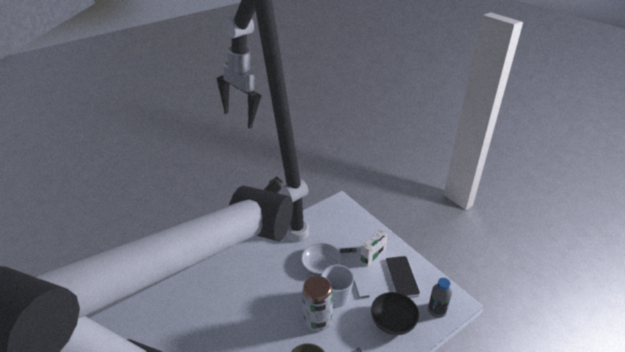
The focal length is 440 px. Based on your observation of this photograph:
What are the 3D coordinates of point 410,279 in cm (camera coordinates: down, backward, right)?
(28.9, -122.3, 27.5)

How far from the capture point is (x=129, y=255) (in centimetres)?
65.0

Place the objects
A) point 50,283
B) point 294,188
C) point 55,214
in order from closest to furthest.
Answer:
point 50,283, point 294,188, point 55,214

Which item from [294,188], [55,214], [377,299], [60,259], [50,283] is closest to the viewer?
[50,283]

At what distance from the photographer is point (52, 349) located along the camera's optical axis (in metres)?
0.548

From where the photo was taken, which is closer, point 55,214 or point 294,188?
point 294,188

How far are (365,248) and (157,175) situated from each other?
5.849 ft

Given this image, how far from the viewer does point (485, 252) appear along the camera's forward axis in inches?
82.64

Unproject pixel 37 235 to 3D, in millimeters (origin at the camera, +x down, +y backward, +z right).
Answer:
(307, -2268, -1432)

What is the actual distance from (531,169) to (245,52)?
2.049 metres

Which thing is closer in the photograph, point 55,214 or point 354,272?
point 354,272

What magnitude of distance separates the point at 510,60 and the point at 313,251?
47.83 inches

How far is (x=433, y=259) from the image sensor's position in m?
2.073

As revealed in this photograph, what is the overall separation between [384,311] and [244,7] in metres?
0.850

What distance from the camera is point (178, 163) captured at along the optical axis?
272.8 centimetres

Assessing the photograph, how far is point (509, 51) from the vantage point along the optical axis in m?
1.792

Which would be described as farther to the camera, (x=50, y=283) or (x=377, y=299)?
(x=377, y=299)

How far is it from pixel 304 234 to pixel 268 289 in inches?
8.29

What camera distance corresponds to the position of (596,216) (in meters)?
2.270

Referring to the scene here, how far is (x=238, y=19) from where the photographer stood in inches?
44.39

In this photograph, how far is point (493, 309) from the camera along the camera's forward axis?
1853mm

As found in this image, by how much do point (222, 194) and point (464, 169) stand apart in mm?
1326

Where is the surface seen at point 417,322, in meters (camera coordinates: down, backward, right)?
(0.361, -1.078, 0.260)
